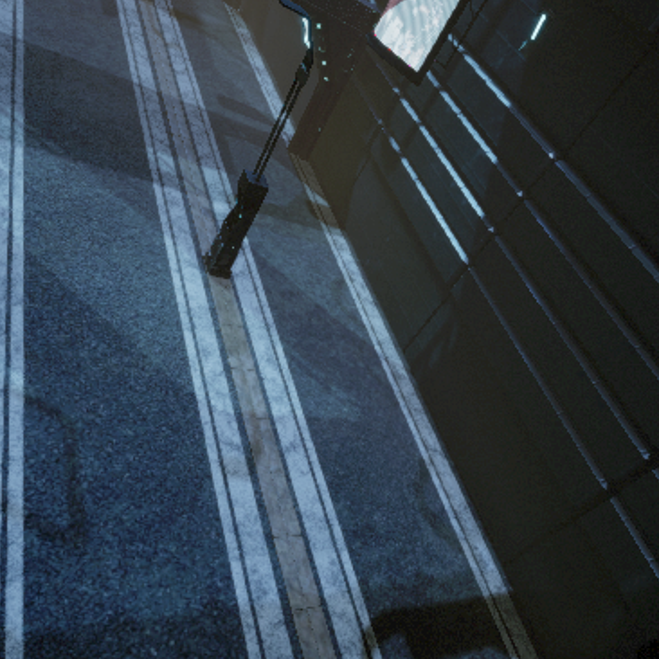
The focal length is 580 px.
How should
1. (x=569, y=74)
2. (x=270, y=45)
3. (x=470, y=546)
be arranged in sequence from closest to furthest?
(x=470, y=546)
(x=569, y=74)
(x=270, y=45)

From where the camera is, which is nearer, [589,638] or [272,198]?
[589,638]

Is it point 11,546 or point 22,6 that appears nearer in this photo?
point 11,546

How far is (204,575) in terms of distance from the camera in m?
8.36

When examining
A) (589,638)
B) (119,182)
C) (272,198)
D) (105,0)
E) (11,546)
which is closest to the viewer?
(11,546)

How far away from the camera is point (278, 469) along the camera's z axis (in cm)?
1045

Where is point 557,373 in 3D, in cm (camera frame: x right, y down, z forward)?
(438, 89, 1082)

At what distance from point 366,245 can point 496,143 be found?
518 cm

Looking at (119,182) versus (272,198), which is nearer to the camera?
(119,182)

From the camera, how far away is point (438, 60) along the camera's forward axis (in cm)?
1547

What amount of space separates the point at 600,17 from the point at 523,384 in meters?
7.21

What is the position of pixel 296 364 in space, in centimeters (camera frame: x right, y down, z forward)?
(-72, 85, 1285)

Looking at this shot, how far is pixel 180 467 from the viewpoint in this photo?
9.55m

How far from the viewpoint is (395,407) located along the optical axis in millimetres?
13441

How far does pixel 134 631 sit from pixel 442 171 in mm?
11975

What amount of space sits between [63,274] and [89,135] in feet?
17.6

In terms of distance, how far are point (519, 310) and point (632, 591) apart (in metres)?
5.69

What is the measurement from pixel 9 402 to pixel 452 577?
827 cm

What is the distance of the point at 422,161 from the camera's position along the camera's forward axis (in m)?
15.4

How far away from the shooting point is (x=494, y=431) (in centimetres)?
1213

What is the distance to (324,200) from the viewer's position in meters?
19.3

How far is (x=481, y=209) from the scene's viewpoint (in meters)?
13.4

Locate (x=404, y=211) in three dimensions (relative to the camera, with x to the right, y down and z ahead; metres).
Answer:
(2.03, -3.05, 15.84)
